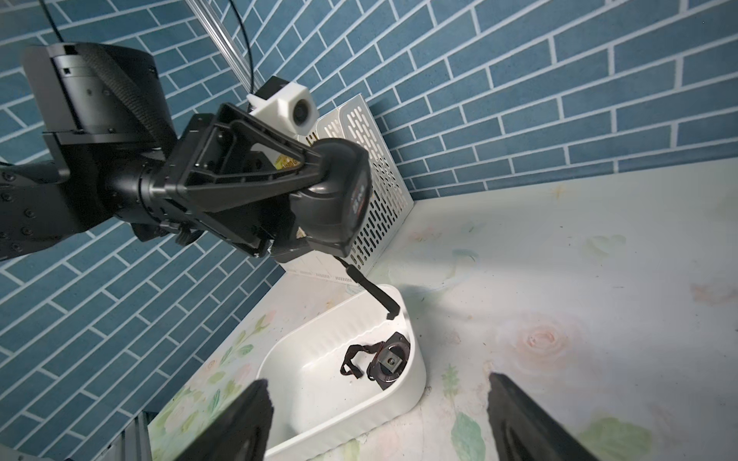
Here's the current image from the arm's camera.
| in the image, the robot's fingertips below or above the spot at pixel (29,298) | below |
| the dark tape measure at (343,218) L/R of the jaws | left |
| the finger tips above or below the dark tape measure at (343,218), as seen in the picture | below |
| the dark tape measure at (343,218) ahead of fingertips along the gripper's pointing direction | 0.09 m |
